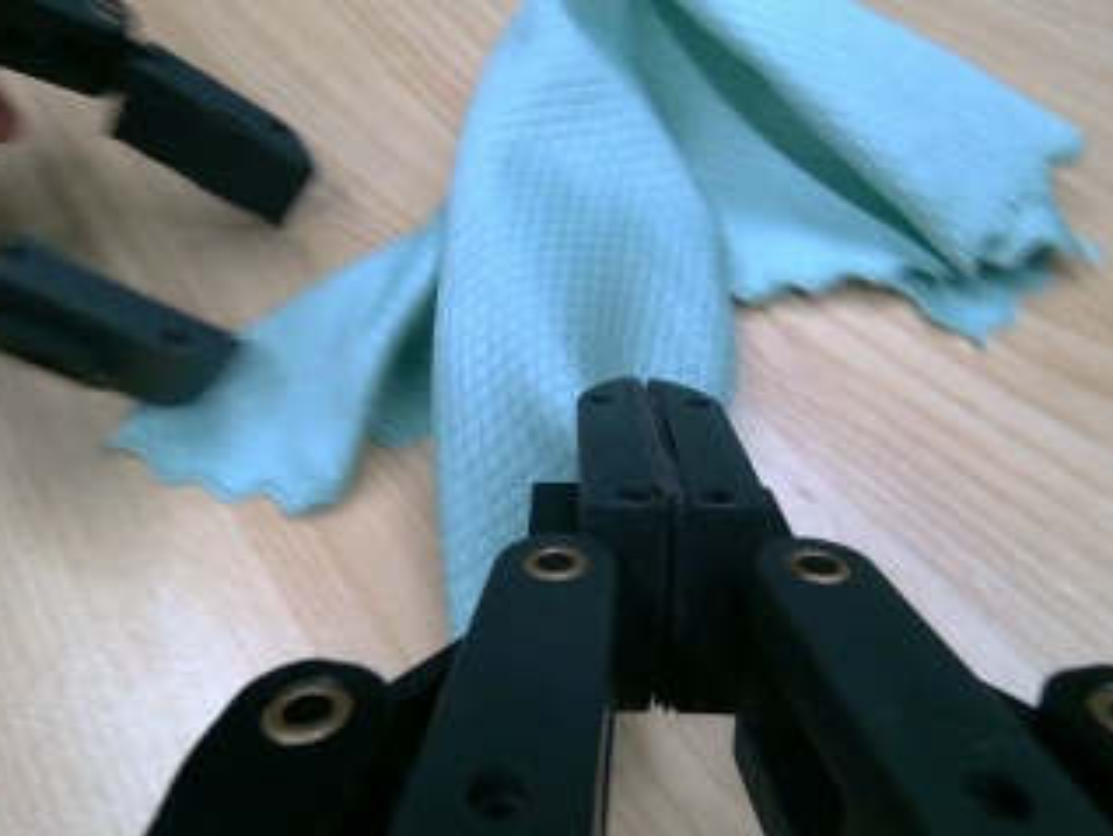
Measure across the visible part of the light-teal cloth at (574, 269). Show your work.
Actual size ≈ 18.4 cm
Edge pixels: (193, 482), (958, 57)
Apparent size = sqrt((958 - 193)^2 + (482 - 57)^2) = 875 px
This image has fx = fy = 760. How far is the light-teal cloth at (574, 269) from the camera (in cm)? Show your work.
Distance from the camera = focal length * actual size / apparent size = 760 * 18.4 / 875 = 16.0 cm
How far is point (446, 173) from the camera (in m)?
0.191
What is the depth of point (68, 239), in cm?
18.4
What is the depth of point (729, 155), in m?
0.178
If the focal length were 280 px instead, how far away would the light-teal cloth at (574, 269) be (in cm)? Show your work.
Distance from the camera = focal length * actual size / apparent size = 280 * 18.4 / 875 = 5.9 cm
